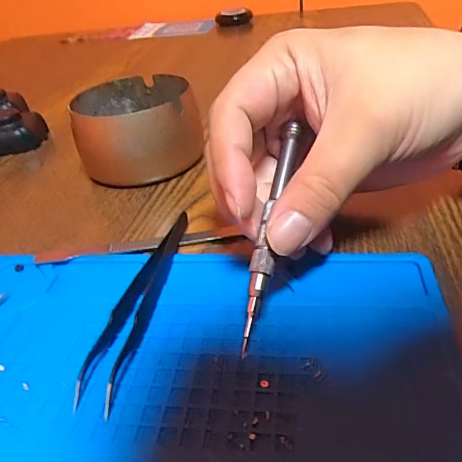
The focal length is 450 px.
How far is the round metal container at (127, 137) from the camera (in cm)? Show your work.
Opposite edges: (71, 130), (203, 130)
Physical size across the view ≈ 9.4 cm
Apparent size = 203 − 71 = 132 px
Distance from the camera = focal length × physical size / apparent size = 450 × 9.4 / 132 = 32.0 cm
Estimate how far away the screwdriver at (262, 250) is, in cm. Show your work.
Opposite edges: (292, 120), (243, 357)
Physical size across the view ≈ 10.4 cm
Apparent size = √((292 − 243)² + (357 − 120)²) = 242 px
Distance from the camera = focal length × physical size / apparent size = 450 × 10.4 / 242 = 19.3 cm
